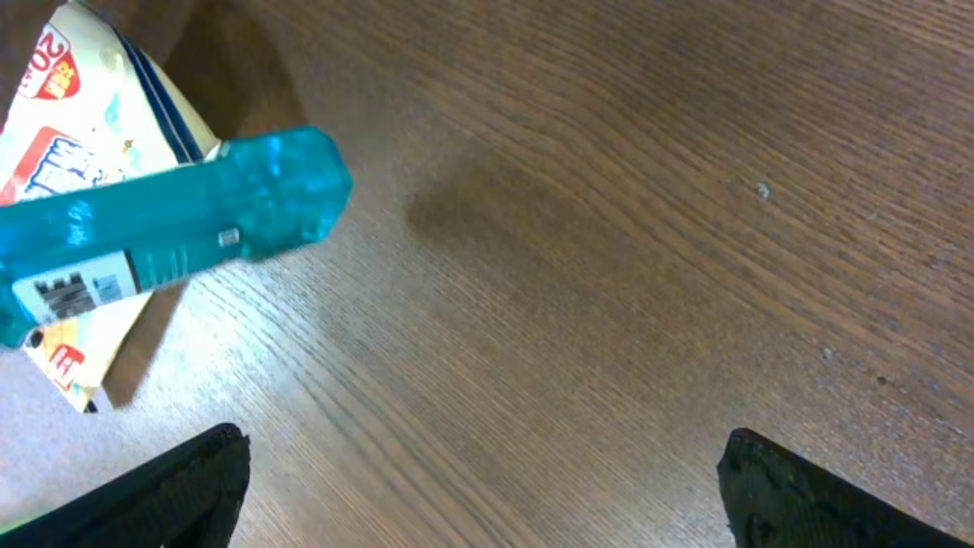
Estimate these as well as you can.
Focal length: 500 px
Measured left/right from the fingertips, the packet sits 21.1cm to the left.
Compared with the jaws, the white label at <66, 291> is off to the left.
In the gripper's forward direction, the gap from the tips to the white label at <66, 291> measures 6.1cm.
In camera coordinates, the packet has a depth of 27.0cm.
